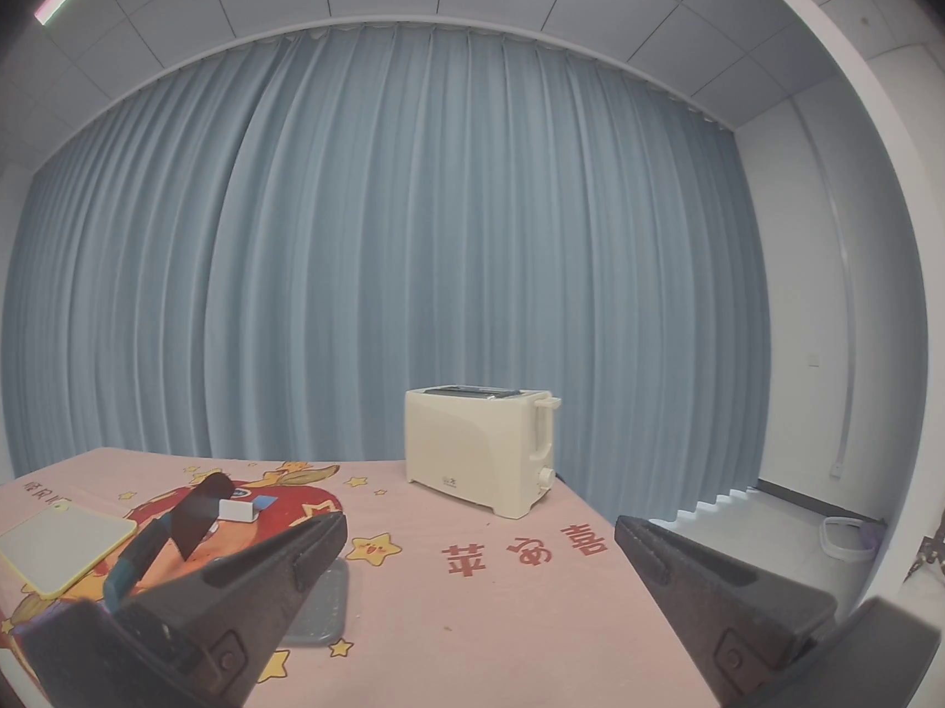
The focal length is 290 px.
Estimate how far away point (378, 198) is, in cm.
94.0
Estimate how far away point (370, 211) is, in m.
0.94
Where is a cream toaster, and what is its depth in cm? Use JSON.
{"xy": [478, 444], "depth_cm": 36.9}
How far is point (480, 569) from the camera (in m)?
0.26
